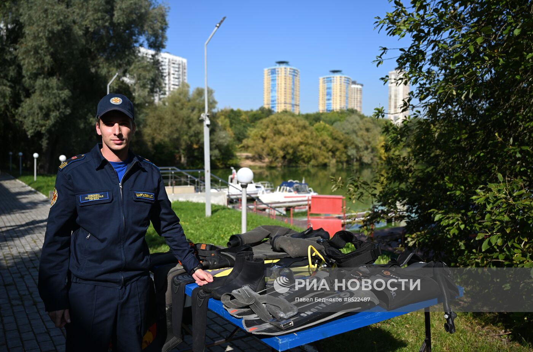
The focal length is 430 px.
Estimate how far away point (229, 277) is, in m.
2.982
